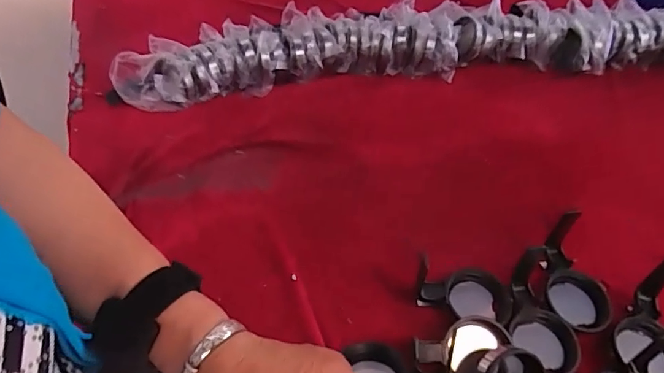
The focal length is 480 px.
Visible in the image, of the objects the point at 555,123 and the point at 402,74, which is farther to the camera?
the point at 402,74

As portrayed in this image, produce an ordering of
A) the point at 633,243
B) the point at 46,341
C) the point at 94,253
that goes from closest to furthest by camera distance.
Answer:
1. the point at 46,341
2. the point at 94,253
3. the point at 633,243

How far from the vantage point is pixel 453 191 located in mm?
656

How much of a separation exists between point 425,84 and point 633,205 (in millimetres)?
350

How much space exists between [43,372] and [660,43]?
97.1 cm

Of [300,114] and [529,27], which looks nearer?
[300,114]

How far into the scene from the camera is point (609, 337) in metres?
0.52

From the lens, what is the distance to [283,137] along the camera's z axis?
695 millimetres

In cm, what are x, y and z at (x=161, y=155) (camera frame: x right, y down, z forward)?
(-23.8, -4.3, 66.9)

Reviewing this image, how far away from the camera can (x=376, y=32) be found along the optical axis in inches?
30.45

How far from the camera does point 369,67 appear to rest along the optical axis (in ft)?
2.63

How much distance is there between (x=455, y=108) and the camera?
720mm

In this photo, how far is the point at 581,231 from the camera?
2.050 ft

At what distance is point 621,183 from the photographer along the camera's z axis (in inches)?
26.03

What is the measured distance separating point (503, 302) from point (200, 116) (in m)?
0.49

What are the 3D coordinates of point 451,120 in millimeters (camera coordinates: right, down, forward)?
(177, -98, 708)

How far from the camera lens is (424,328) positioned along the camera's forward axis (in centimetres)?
51.7

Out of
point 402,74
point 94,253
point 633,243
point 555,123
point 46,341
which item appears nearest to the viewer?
point 46,341

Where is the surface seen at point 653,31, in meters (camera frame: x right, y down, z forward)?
(0.559, -0.269, 0.830)

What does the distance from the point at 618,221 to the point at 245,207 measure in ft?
1.63

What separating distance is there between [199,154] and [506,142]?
1.418ft

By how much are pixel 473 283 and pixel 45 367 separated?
447mm

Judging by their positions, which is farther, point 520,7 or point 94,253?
point 520,7
